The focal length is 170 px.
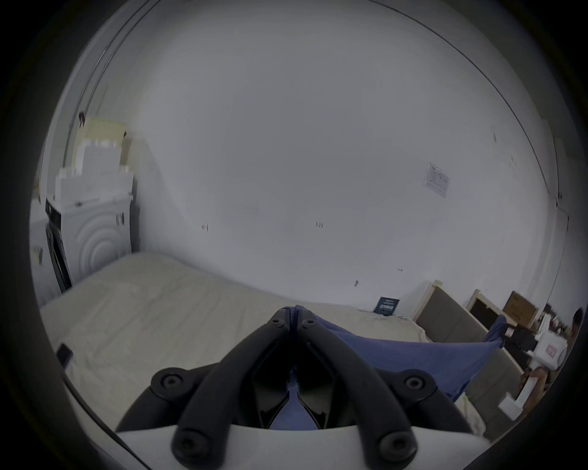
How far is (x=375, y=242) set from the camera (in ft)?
3.10

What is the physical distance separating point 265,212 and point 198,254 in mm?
532

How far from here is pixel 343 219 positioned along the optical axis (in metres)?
0.92

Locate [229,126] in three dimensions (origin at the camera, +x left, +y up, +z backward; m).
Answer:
(0.364, 0.607, -0.802)

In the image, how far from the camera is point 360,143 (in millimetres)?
803

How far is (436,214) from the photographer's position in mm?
877

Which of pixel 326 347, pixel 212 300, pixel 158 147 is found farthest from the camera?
pixel 158 147

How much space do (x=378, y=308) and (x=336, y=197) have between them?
821mm

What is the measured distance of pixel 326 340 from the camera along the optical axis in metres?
0.07

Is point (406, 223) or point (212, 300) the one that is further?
point (406, 223)

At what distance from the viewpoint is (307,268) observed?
994mm

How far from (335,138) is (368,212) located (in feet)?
1.45

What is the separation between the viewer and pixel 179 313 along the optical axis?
0.60 m

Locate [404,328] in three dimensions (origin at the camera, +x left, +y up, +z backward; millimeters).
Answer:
(-705, -600, -868)

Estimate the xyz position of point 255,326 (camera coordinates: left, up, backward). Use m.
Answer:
(0.174, -0.410, -0.696)

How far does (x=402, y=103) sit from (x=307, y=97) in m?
0.58

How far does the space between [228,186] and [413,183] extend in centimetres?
106.8

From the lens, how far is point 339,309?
1.00 metres

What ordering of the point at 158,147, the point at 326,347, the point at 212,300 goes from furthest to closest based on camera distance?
the point at 158,147, the point at 212,300, the point at 326,347

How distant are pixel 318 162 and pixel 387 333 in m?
1.04

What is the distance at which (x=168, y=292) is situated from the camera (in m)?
0.68

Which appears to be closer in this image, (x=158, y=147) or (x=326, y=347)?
(x=326, y=347)

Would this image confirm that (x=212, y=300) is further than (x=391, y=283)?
No
